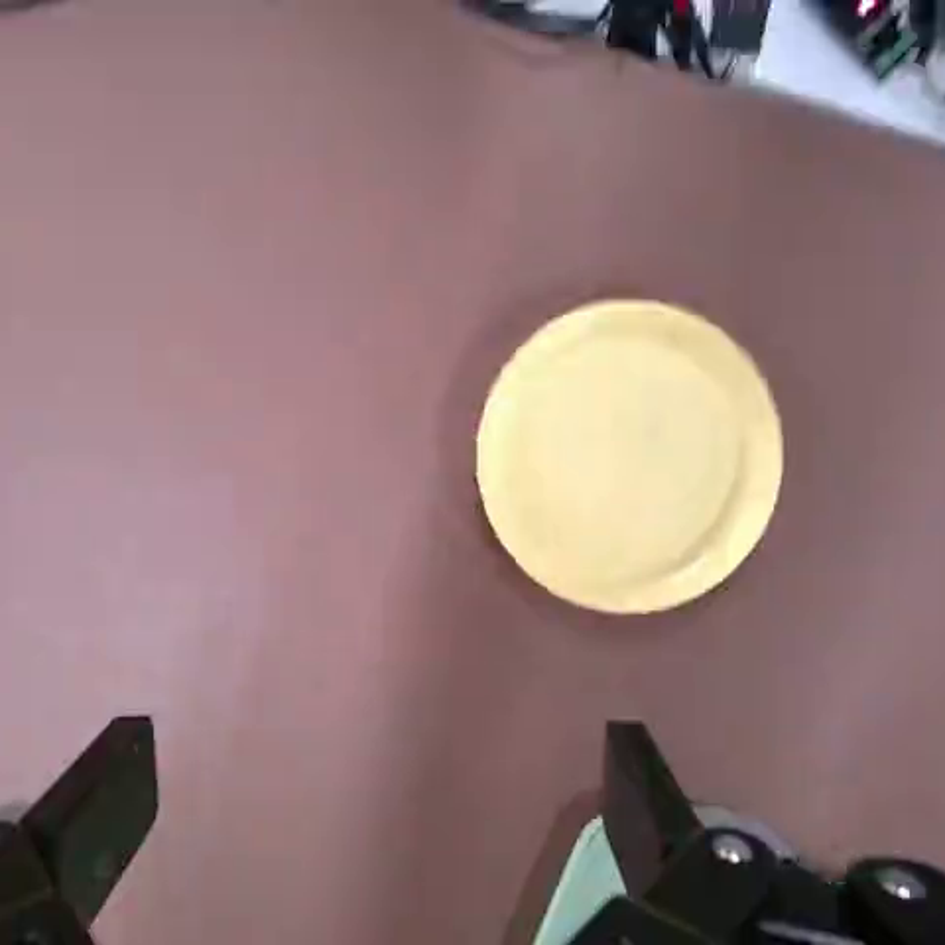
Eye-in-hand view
With respect to the fingers, the yellow plate at column 629, row 432 is located on the right.
Viewed through the wrist-mounted camera, the yellow plate at column 629, row 432 is displaced vertically from the gripper's boresight by 4 centimeters up.
The axial distance from the jaws to the yellow plate at column 629, row 432 is 33 centimeters.
